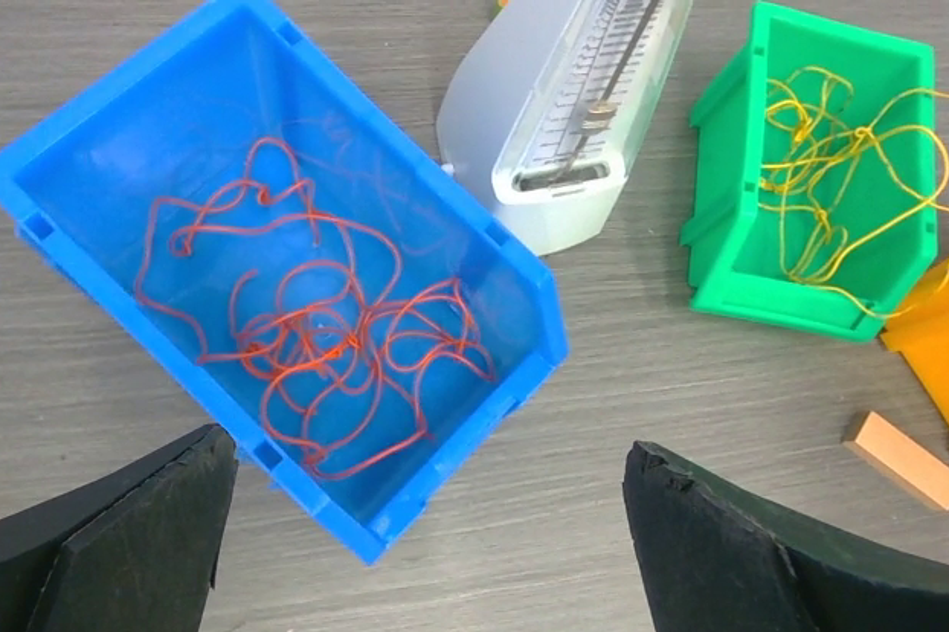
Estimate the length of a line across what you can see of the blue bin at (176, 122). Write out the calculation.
Physical span ~ 24.2 cm
Opposite edges: (102, 77), (481, 443)
Span in the image = sqrt((481 - 102)**2 + (443 - 77)**2) = 527 px
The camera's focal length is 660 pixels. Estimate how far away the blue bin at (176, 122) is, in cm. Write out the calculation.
Depth = focal length * physical span / span in the image = 660 * 24.2 / 527 = 30.3 cm
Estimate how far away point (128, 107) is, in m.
0.297
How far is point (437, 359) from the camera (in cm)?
39.6
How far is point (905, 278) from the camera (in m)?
0.383
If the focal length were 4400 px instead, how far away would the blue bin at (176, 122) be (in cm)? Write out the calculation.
Depth = focal length * physical span / span in the image = 4400 * 24.2 / 527 = 202.0 cm
